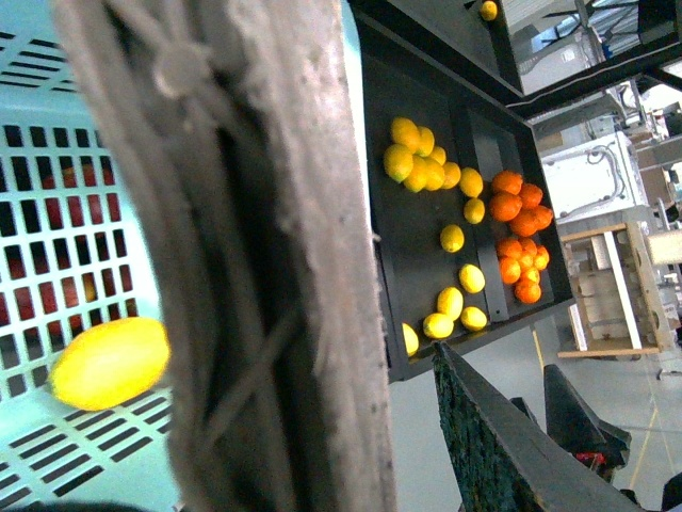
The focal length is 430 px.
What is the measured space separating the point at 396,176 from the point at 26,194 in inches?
27.66

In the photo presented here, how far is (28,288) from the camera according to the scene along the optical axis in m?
0.282

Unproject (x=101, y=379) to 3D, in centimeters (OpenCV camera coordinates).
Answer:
(-15.1, 7.5, 26.7)

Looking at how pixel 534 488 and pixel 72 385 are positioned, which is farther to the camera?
pixel 72 385

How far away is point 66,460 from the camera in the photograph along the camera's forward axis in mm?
254

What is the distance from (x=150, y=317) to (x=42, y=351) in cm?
7.2

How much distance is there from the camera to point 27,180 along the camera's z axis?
284 millimetres

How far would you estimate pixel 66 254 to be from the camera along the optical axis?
0.302 m

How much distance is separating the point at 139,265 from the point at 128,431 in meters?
0.122

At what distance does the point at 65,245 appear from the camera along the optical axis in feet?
0.980

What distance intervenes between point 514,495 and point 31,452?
11.94 inches

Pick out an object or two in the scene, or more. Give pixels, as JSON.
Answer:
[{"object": "black tray", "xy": [411, 251]}]

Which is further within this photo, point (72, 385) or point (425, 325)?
point (425, 325)

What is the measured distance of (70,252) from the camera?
0.300 meters

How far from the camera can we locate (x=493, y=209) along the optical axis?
1.017 m

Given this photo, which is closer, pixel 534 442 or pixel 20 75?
pixel 534 442

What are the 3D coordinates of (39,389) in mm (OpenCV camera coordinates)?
(-200, 86, 281)

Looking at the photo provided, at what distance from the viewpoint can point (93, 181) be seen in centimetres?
31.5
